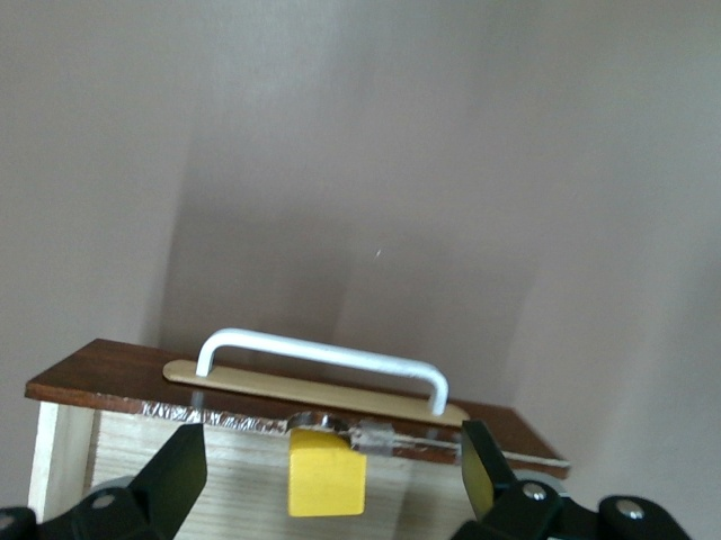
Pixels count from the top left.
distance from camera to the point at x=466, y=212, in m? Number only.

0.425

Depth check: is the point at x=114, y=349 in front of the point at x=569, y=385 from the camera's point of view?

yes

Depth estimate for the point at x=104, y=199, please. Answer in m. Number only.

0.382

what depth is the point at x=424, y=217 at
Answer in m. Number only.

0.420

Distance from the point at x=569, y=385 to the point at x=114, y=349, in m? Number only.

0.446

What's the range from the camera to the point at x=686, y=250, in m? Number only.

0.462

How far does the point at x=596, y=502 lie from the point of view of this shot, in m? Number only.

0.511

